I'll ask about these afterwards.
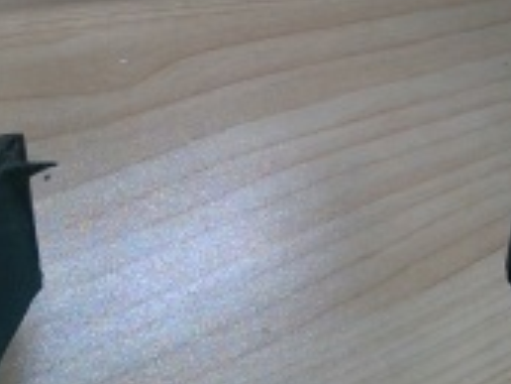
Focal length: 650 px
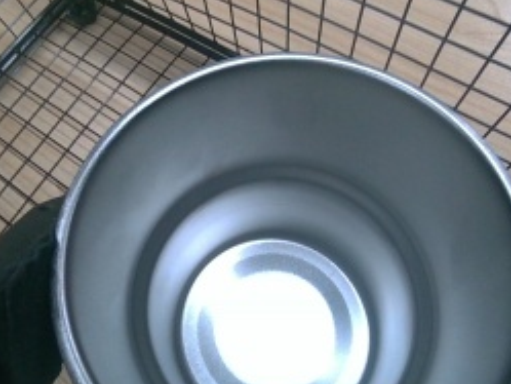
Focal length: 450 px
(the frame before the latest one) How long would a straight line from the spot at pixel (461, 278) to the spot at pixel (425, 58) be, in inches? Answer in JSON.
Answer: {"answer_in": 2.8}
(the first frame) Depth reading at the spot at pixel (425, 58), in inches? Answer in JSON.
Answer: {"answer_in": 7.6}
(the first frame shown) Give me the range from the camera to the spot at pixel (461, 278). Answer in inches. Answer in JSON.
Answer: {"answer_in": 6.1}
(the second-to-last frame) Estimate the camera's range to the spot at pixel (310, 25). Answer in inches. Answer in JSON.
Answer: {"answer_in": 7.2}
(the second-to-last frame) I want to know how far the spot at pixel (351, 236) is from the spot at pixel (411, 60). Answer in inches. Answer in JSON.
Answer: {"answer_in": 2.6}
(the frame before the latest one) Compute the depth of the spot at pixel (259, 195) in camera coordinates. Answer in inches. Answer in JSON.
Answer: {"answer_in": 5.9}
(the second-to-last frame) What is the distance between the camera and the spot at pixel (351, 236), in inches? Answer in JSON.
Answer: {"answer_in": 6.0}
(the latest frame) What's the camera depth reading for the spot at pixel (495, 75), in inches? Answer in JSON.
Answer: {"answer_in": 7.6}
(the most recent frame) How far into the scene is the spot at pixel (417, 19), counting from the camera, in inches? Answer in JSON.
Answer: {"answer_in": 8.1}
